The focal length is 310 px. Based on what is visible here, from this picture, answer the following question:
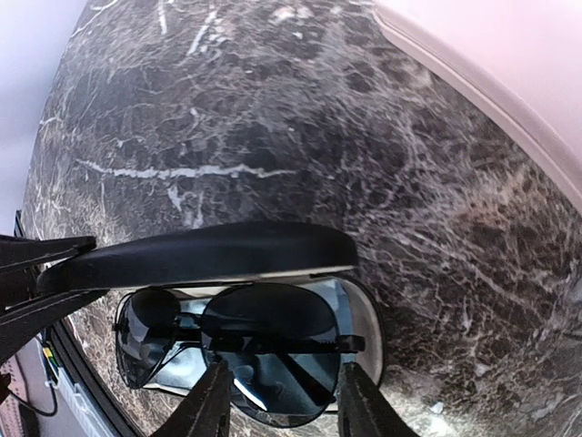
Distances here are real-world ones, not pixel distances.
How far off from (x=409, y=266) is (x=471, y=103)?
0.235 ft

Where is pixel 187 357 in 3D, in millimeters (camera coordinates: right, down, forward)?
(-44, 64, 131)

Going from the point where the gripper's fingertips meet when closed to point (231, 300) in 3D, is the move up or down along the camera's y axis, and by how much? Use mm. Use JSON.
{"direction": "up", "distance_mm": 20}

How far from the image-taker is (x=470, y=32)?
0.08 m

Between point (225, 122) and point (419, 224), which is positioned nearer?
point (419, 224)

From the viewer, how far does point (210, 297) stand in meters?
0.13

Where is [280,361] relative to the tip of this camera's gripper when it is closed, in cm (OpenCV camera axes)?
(-0.1, 0.1, 1.5)

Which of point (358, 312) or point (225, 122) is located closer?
point (358, 312)

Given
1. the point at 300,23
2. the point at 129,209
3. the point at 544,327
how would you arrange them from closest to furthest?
the point at 544,327 < the point at 300,23 < the point at 129,209

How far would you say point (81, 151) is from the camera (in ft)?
0.93

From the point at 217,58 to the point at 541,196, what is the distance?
19.2 centimetres

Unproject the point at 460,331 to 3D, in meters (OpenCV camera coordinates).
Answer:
(0.069, 0.044, 0.103)

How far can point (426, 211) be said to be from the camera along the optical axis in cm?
11.4

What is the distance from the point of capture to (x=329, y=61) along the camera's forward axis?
0.14m

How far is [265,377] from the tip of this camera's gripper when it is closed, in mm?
19

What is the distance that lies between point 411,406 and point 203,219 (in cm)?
14.4

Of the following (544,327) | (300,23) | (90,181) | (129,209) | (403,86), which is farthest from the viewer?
(90,181)

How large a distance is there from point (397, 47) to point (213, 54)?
0.395ft

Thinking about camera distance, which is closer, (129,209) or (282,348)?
(282,348)

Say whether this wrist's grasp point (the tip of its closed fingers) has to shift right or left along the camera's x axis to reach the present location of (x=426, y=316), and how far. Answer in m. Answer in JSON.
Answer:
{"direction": "right", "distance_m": 0.057}

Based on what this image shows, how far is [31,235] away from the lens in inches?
15.32

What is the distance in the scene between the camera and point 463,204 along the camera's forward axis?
0.349ft

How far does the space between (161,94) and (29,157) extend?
453mm

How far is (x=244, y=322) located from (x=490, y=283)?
0.10 meters

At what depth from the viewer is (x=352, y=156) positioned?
0.13 metres

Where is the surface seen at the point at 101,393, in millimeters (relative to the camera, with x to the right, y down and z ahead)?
(-184, 176, 245)

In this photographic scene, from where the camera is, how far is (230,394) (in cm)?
10.3
